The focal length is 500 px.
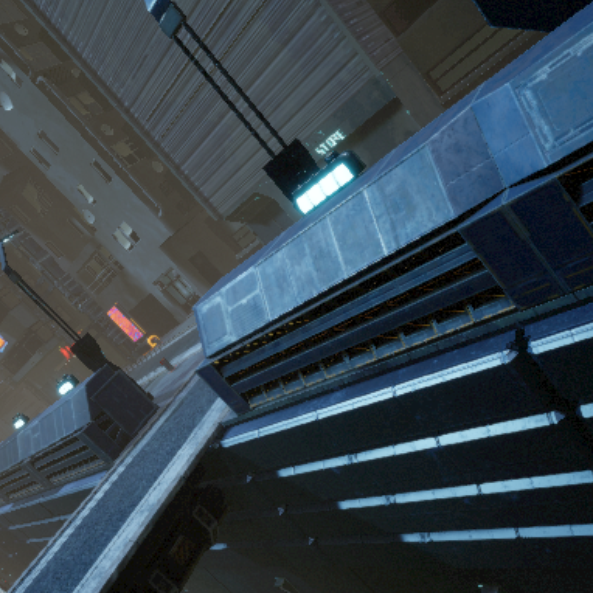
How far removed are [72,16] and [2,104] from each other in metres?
9.23

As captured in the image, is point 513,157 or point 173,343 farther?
point 173,343

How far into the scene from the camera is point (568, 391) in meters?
5.20

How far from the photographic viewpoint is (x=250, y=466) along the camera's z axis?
9100mm

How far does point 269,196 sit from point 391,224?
14.1m

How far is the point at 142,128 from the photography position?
66.0 feet

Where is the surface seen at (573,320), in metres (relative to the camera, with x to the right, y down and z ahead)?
(2.73, 0.24, 4.96)

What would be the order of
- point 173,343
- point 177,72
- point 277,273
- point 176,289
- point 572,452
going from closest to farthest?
point 572,452, point 277,273, point 177,72, point 173,343, point 176,289

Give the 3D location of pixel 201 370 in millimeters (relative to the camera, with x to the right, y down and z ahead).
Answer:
(-1700, 1306, 8761)

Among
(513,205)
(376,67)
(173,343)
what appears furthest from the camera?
(173,343)

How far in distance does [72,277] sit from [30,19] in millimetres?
14432

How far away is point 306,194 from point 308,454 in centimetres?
413

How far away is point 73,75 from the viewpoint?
2488 centimetres

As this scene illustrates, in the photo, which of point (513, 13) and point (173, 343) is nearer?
point (513, 13)

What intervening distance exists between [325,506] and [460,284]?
527 cm

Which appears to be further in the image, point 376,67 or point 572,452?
point 376,67

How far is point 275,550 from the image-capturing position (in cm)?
1080

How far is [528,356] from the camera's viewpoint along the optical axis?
215 inches

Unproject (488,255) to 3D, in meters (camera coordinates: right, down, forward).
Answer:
(1.98, -0.43, 5.18)

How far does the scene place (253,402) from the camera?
28.4ft

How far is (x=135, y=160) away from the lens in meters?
25.7

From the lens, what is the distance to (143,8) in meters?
17.0

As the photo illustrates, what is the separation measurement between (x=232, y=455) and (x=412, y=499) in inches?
133
